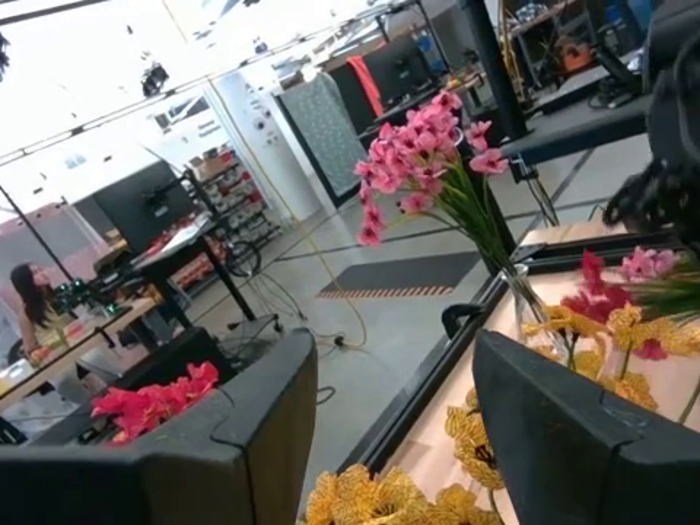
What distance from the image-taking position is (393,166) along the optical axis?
1.619 ft

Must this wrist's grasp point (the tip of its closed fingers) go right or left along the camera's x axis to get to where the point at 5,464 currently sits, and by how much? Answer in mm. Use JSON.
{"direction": "left", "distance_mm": 36}

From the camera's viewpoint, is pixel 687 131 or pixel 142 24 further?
pixel 142 24

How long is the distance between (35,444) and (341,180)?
14.920 feet

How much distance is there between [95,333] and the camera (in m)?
2.618

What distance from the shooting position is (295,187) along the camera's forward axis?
5968 mm

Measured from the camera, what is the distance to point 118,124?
452.6 cm

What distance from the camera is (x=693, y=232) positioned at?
0.430 meters

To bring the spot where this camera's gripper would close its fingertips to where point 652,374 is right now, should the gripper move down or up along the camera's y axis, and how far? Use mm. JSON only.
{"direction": "down", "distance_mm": 106}

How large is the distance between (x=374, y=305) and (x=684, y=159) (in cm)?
299.0

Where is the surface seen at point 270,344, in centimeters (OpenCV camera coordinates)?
(-59.8, 62.1, 355.9)

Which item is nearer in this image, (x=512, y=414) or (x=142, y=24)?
(x=512, y=414)

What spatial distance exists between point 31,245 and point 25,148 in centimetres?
126.1

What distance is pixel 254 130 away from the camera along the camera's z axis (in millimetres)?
5610

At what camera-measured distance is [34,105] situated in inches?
157.90

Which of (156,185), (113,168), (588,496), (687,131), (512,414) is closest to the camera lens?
(588,496)

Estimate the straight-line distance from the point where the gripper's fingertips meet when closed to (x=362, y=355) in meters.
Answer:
2.760

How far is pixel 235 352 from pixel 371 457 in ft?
9.891

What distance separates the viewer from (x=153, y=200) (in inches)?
130.18

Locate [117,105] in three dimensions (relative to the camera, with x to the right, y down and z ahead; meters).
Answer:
(-2.213, -1.491, 4.499)

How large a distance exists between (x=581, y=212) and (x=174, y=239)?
2.706m

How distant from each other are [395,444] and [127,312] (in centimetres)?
250.9

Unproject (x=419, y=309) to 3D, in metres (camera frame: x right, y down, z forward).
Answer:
(0.432, 0.296, 2.945)

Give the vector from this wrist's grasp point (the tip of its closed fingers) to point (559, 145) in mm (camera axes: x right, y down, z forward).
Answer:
(460, -284, 948)

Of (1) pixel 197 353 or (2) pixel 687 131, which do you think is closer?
(2) pixel 687 131

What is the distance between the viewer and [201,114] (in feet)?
16.922

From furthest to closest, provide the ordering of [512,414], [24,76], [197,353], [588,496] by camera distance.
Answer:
[24,76] > [197,353] > [512,414] > [588,496]
